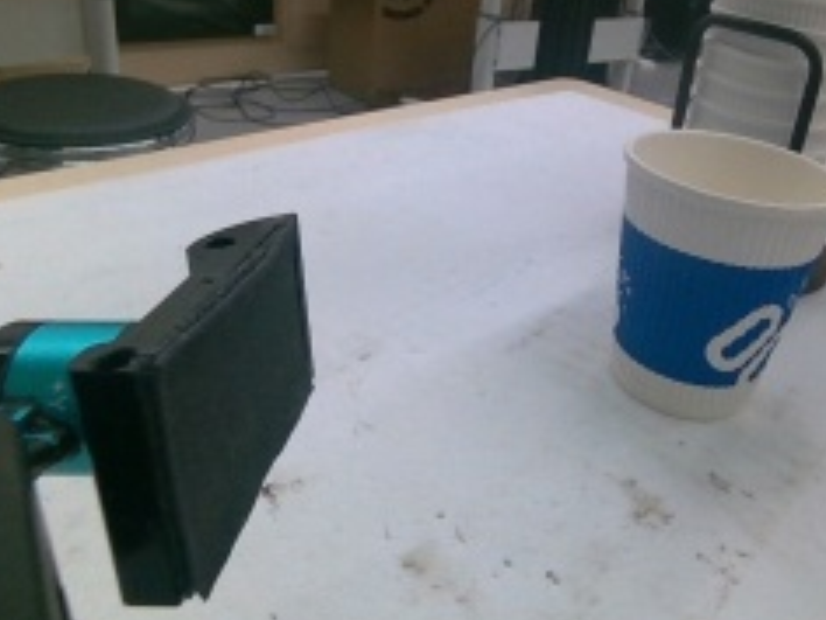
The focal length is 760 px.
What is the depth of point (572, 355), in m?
0.315
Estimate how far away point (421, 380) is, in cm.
28.6
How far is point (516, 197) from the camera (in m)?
0.461
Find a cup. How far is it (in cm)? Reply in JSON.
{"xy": [733, 204], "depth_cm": 23.7}
